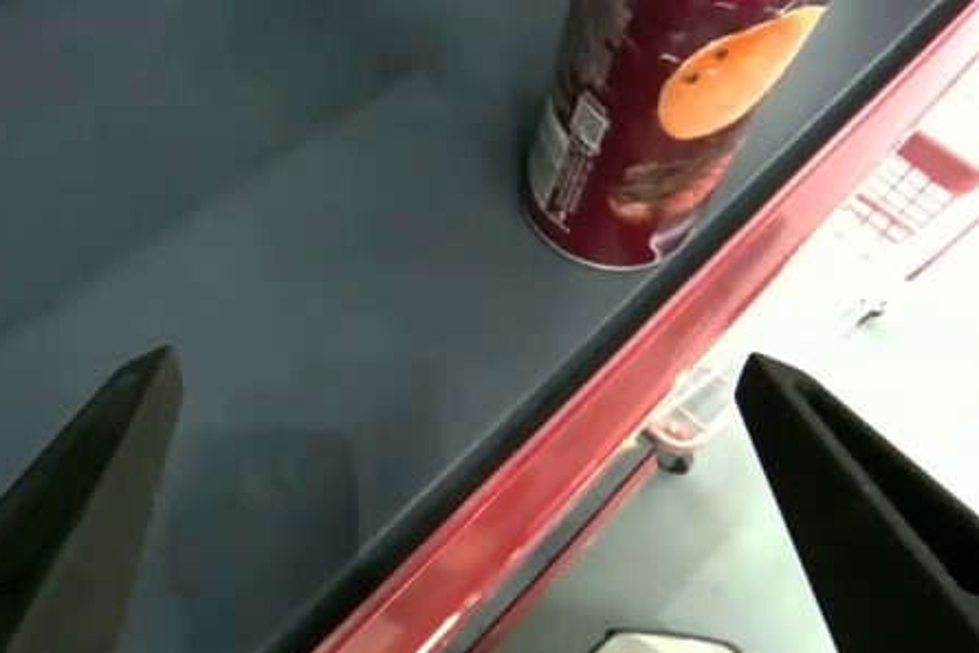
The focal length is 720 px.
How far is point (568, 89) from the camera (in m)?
0.216
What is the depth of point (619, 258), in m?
0.252
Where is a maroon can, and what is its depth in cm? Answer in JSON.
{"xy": [672, 64], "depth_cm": 18.5}
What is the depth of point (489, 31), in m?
0.310
